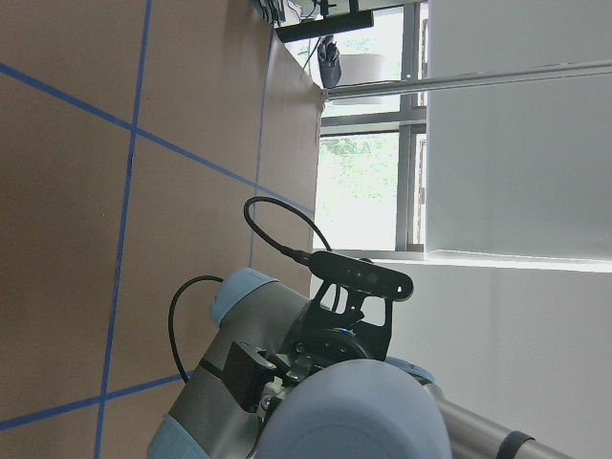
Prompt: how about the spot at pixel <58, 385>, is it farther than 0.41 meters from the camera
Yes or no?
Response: yes

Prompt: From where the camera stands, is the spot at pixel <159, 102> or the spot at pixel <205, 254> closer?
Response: the spot at pixel <159, 102>

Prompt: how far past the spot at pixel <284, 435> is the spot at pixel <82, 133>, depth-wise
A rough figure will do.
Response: 0.39 meters

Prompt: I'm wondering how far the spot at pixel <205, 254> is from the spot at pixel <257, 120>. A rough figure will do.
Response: 0.36 meters

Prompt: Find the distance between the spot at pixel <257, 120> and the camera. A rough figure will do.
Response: 1.04 meters

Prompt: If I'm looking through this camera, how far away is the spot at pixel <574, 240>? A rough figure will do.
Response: 2.03 meters

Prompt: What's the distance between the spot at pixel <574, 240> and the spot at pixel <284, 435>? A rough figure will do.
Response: 2.21 meters

